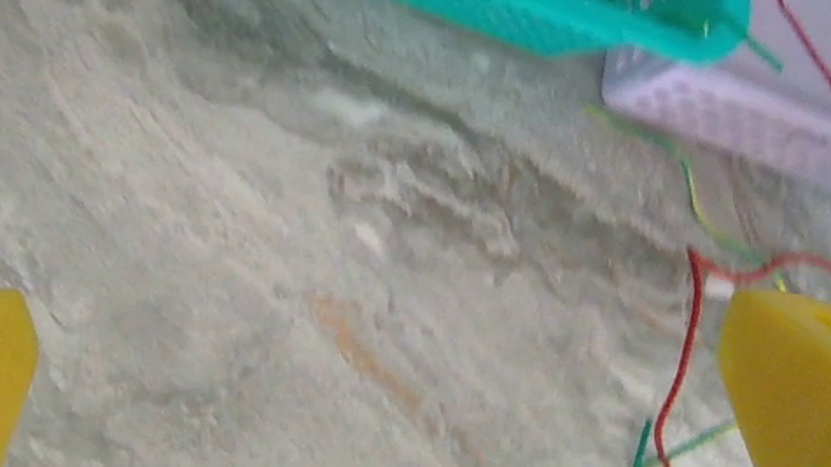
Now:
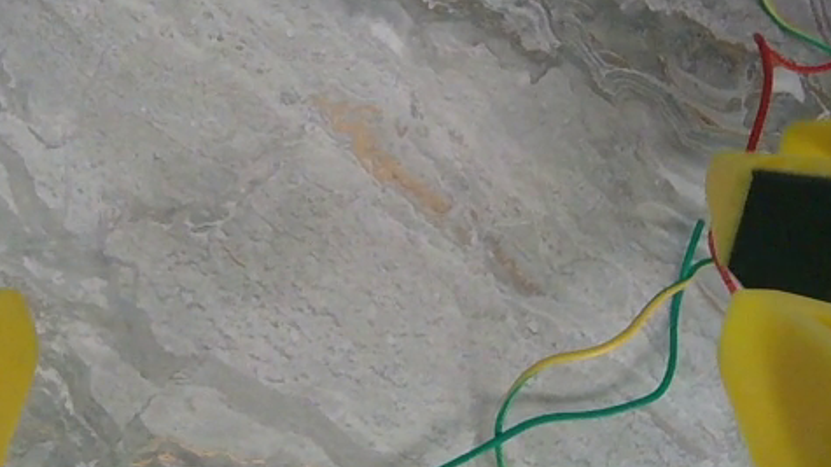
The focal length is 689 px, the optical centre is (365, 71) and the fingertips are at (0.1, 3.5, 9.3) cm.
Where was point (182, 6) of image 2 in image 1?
[195, 206]
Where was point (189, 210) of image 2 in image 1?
[185, 396]
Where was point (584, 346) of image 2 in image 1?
out of view
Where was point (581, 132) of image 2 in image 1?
[539, 330]
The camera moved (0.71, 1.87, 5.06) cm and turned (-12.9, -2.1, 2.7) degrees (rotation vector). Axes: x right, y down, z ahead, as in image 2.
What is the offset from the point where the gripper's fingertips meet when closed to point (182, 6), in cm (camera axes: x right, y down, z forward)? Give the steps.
In image 1: (195, 206)
Lens distortion: small
Corrected for the turn = (195, 206) rotated by (12.9, 2.1, -2.7) degrees = (227, 56)
Disparity in y = 56 - 6 = 50 px
Pixels from centre = 56 - 71 = -15 px
Depth = (focal length × move down - pixels from centre × move ahead) / disparity = (689 × 1.87 - (-15) × 5.06) / 50 = (1288.43 - (-75.9)) / 50 = 1364.33 / 50 = 27.3 cm
Right of the camera = (x - centre x) × depth / focal length = (182 - 365) × 27.3 / 689 = -7.3 cm
Down from the camera = (y - centre y) × depth / focal length = (6 - 71) × 27.3 / 689 = -2.6 cm
From the fingertips = (right, down, depth) - fingertips = (-7.3, -2.6, 27.3) - (0.1, 3.5, 9.3) = (-7.4, -6.1, 18.0) cm
Between the fingers? no
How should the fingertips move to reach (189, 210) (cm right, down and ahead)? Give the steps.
In image 1: (185, 396)
Lens distortion: small
Corrected for the turn = (185, 396) rotated by (12.9, 2.1, -2.7) degrees = (235, 227)
Disparity in x = 235 - 189 = 46 px
Pixels from centre = 235 - 365 = -130 px
Depth = (focal length × move right - pixels from centre × move ahead) / disparity = (689 × 0.71 - (-130) × 5.06) / 46 = (489.19 - (-657.8)) / 46 = 1146.99 / 46 = 24.9 cm
Right of the camera = (x - centre x) × depth / focal length = (189 - 365) × 24.9 / 689 = -6.4 cm
Down from the camera = (y - centre y) × depth / focal length = (210 - 71) × 24.9 / 689 = 5.0 cm
From the fingertips = (right, down, depth) - fingertips = (-6.4, 5.0, 24.9) - (0.1, 3.5, 9.3) = (-6.5, 1.5, 15.6) cm
Between the fingers? no
